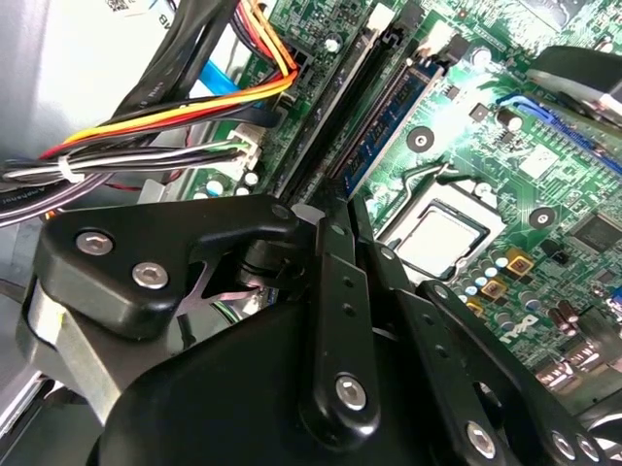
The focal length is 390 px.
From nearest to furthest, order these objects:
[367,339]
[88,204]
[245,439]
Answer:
1. [245,439]
2. [367,339]
3. [88,204]

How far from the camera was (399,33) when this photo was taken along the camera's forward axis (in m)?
0.134

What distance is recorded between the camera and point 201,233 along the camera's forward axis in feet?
0.304

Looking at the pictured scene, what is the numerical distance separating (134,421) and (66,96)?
7.39 inches

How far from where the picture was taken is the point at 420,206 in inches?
7.17

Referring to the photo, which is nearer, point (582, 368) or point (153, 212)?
point (153, 212)

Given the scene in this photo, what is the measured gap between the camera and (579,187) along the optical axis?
178 mm

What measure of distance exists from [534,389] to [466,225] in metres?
0.104

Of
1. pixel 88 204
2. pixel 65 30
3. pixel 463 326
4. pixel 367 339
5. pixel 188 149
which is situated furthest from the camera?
pixel 88 204

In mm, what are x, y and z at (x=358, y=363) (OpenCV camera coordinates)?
(9, 25, 73)

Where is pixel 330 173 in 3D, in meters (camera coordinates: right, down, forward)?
(0.010, -0.026, 0.176)

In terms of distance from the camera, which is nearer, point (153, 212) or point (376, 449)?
point (376, 449)

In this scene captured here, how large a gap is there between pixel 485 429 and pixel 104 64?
202 mm

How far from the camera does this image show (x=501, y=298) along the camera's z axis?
21.6 cm

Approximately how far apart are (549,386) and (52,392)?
28.0 cm

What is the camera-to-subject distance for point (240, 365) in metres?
0.070

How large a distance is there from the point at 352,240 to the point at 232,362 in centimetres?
6.6

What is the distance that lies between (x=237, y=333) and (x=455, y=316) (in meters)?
0.068

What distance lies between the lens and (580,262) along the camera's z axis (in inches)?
7.88

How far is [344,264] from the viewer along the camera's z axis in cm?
10.6

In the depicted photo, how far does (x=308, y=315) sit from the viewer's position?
89 millimetres

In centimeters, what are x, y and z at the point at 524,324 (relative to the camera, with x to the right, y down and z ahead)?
(12.6, 5.6, 22.5)

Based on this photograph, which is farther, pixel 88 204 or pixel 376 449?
pixel 88 204
